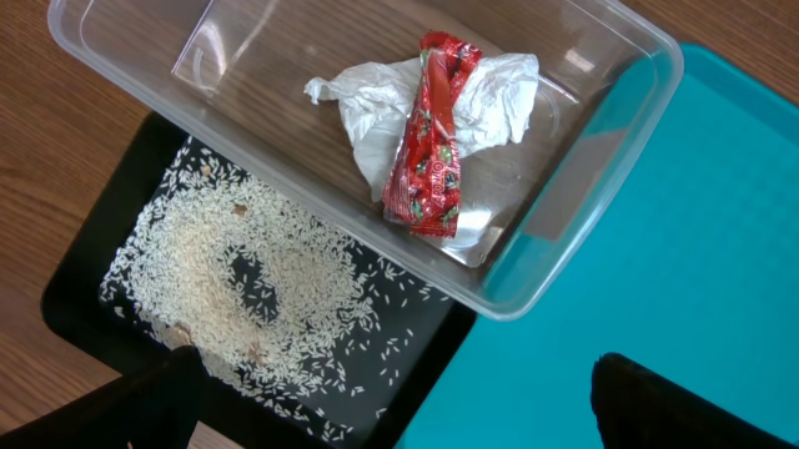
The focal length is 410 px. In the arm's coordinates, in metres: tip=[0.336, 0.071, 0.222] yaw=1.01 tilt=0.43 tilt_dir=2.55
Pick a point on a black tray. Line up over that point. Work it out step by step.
Black tray: at (117, 344)
Where the gripper would land: (395, 262)
Error right in the image ~ -0.215 m
Error up in the image ~ -0.067 m
Image right, in the arm's axes = (cos(yaw), sin(yaw)) = (cos(1.01), sin(1.01)) = (0.532, 0.847)
Image up, in the arm's axes = (-sin(yaw), cos(yaw)) = (-0.847, 0.532)
Move = error right * image right + error up * image up = -0.215 * (0.532, 0.847) + (-0.067) * (-0.847, 0.532) = (-0.058, -0.218) m
Target = tip + move = (0.336, 0.071) + (-0.058, -0.218) = (0.278, -0.147) m
Distance to move = sqrt((-0.058)**2 + (-0.218)**2) = 0.226 m
Already lined up (within 0.02 m)? 0.226 >= 0.02, so no
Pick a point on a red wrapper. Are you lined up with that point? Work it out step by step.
Red wrapper: at (422, 187)
Where the gripper would land: (395, 262)
Error right in the image ~ 0.016 m
Error up in the image ~ 0.055 m
Image right, in the arm's axes = (cos(yaw), sin(yaw)) = (cos(1.01), sin(1.01)) = (0.532, 0.847)
Image up, in the arm's axes = (-sin(yaw), cos(yaw)) = (-0.847, 0.532)
Move = error right * image right + error up * image up = 0.016 * (0.532, 0.847) + 0.055 * (-0.847, 0.532) = (-0.038, 0.043) m
Target = tip + move = (0.336, 0.071) + (-0.038, 0.043) = (0.298, 0.114) m
Distance to move = sqrt((-0.038)**2 + 0.043**2) = 0.057 m
Lined up (within 0.02 m)? 0.057 >= 0.02, so no
